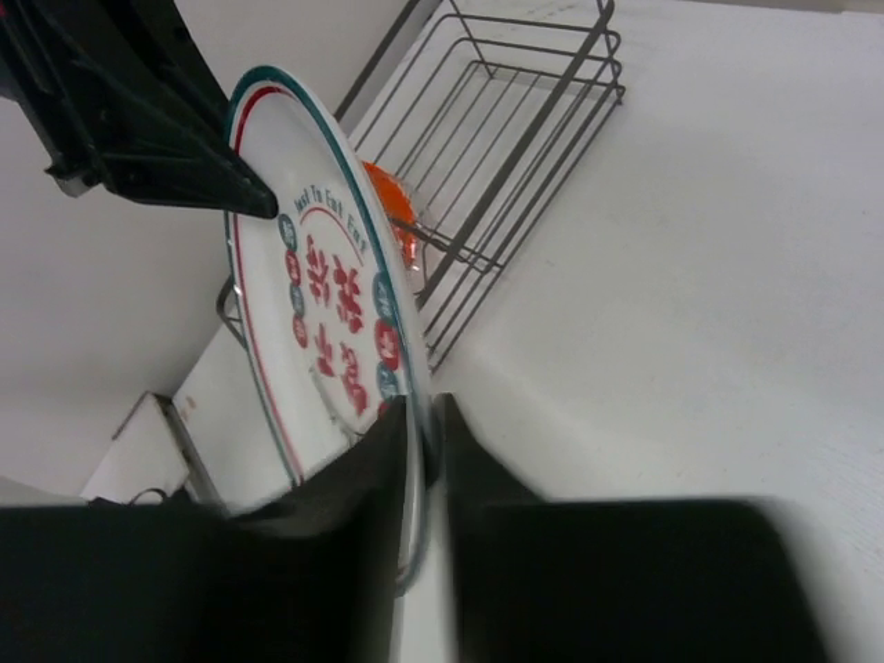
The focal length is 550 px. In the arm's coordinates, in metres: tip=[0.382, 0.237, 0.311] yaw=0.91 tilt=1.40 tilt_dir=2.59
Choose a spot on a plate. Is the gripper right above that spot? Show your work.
Plate: at (333, 332)
Going straight down, the gripper lands at: (666, 535)
Gap right in the picture ≈ -0.068 m
Gap up in the picture ≈ 0.056 m
Picture right, in the arm's axes = (cos(yaw), sin(yaw)) = (cos(0.91), sin(0.91)) = (0.614, 0.790)
Picture up, in the arm's axes = (-sin(yaw), cos(yaw)) = (-0.790, 0.614)
Move = gap right · picture right + gap up · picture up = -0.068 · (0.614, 0.790) + 0.056 · (-0.790, 0.614) = (-0.086, -0.019) m
New position = tip + move = (0.382, 0.237) + (-0.086, -0.019) = (0.296, 0.218) m
Distance to move = √((-0.086)² + (-0.019)²) = 0.088 m
Lined up (within 0.02 m)? 0.088 ≥ 0.02, so no
